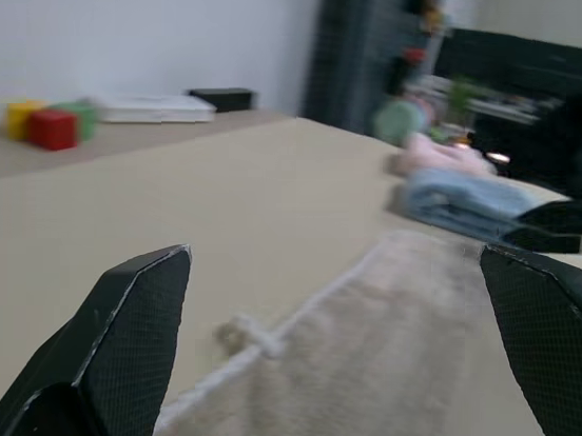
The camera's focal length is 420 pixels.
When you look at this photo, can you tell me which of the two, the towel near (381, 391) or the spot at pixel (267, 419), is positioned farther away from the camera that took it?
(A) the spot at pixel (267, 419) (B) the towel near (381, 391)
(B) the towel near (381, 391)

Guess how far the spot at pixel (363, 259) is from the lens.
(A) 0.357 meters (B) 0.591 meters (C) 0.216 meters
(A) 0.357 meters

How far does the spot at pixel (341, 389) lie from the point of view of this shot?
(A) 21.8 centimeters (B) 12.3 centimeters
(A) 21.8 centimeters

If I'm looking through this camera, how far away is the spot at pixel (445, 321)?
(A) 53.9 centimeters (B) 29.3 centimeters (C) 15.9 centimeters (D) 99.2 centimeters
(B) 29.3 centimeters

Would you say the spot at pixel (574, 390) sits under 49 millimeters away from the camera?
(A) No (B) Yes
(A) No

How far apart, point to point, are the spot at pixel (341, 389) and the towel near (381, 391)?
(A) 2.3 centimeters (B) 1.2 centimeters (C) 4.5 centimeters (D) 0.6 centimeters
(A) 2.3 centimeters

